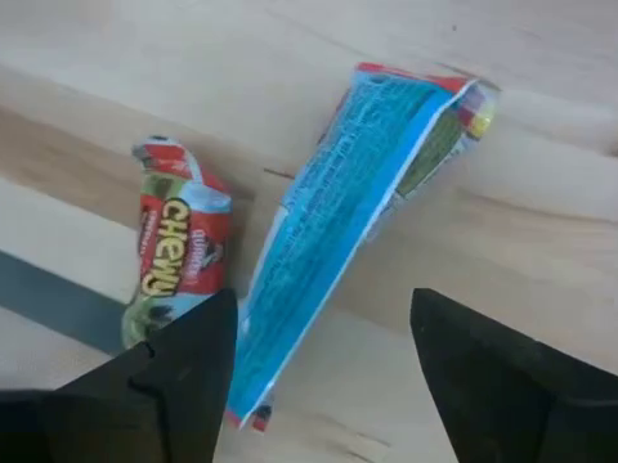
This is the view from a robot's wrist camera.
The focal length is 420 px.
[request] 30 centimetres — is pixel (x=251, y=40) closer than that to the camera? (Y/N)
[reply] Y
[request] What's the camera's distance to pixel (x=443, y=341)?
[reply] 9.0 centimetres
[request] depth of pixel (x=50, y=160) relative to pixel (x=538, y=106), how much more
[reply] 2.8 centimetres
[request] What's the depth of pixel (x=7, y=261) in this frame?
[reply] 16.9 centimetres
[request] Camera-to-pixel (x=386, y=283) range?
[reply] 14.6 centimetres
